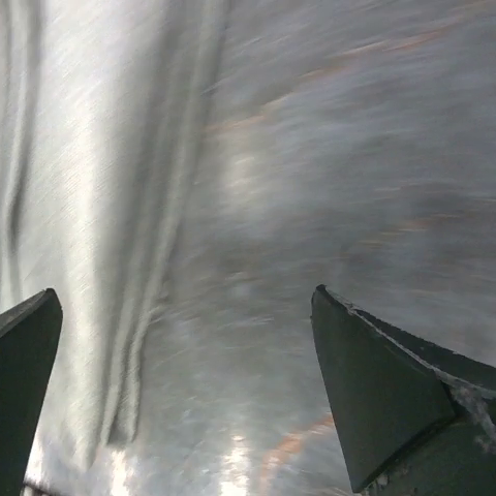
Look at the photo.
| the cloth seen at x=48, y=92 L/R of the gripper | Left |
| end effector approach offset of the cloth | 0.100 m |
